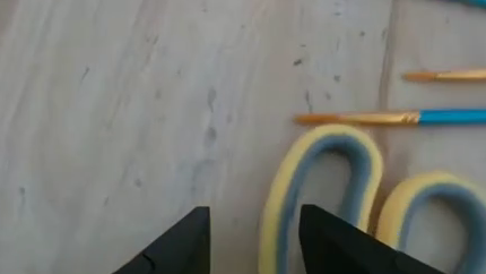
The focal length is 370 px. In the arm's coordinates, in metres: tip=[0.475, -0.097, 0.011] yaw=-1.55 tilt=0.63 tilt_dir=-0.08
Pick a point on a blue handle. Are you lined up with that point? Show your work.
Blue handle: at (480, 116)
Spot straight below the gripper: (247, 220)
Error right in the image ≈ 0.083 m
Error up in the image ≈ 0.035 m
Image right, in the arm's axes = (cos(yaw), sin(yaw)) = (cos(-1.55), sin(-1.55)) = (0.021, -1.000)
Image up, in the arm's axes = (-sin(yaw), cos(yaw)) = (1.000, 0.021)
Move = error right · image right + error up · image up = 0.083 · (0.021, -1.000) + 0.035 · (1.000, 0.021) = (0.037, -0.082) m
Target = tip + move = (0.475, -0.097) + (0.037, -0.082) = (0.512, -0.179) m
Length of the move = √(0.037² + (-0.082)²) = 0.090 m
Lined up (within 0.02 m)? 0.090 ≥ 0.02, so no
